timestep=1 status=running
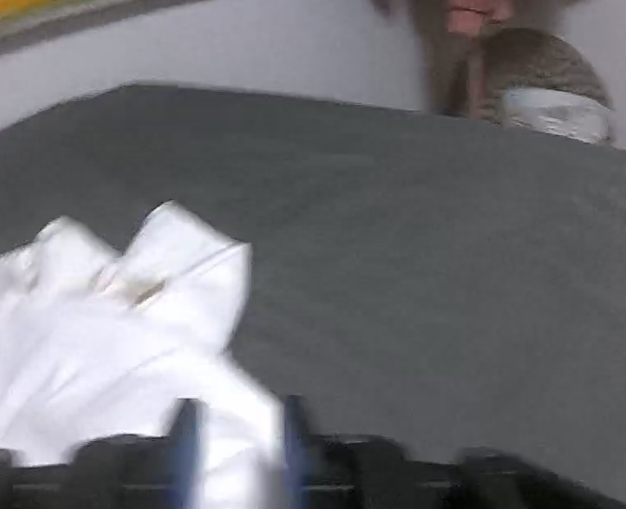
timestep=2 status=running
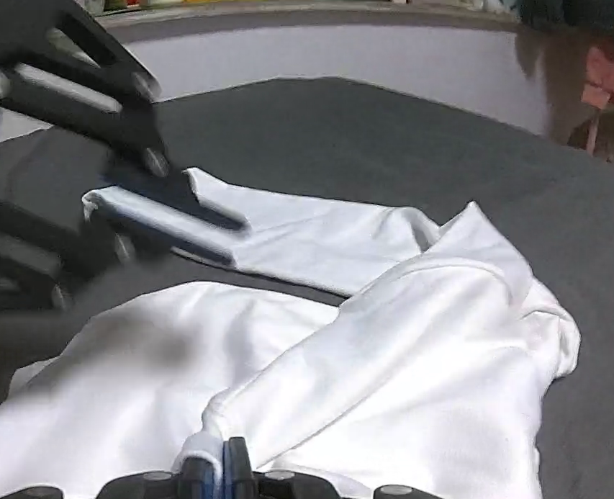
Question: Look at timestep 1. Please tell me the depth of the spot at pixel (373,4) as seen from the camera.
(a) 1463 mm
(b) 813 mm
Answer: a

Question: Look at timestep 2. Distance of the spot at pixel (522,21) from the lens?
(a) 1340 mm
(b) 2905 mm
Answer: a

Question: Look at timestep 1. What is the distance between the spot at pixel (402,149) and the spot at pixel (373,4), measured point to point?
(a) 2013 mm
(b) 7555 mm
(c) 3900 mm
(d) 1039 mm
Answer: d

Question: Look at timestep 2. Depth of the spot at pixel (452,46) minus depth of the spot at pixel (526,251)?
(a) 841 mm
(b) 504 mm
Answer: a

